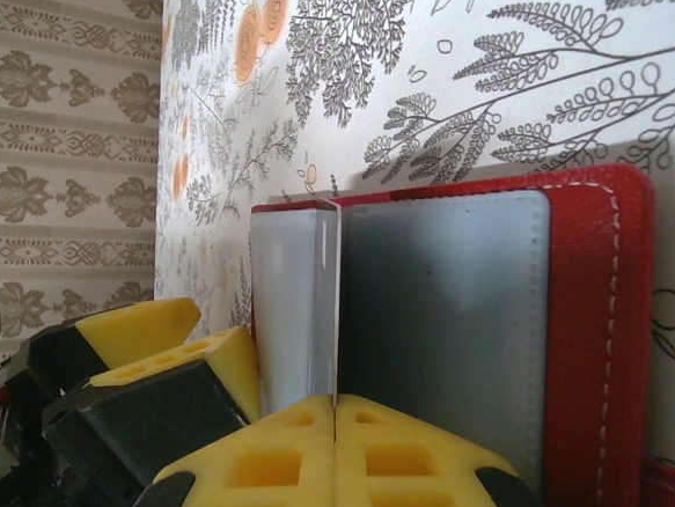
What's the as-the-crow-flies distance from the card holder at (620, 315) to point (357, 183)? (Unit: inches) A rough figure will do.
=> 3 inches.
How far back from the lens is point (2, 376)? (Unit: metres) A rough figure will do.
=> 0.19 metres.
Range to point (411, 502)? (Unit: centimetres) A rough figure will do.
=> 6 centimetres.
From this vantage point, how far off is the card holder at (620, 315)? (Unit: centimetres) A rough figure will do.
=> 6 centimetres.
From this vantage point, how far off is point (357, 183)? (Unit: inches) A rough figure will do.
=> 5 inches.
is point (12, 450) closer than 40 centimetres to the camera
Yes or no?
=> Yes.
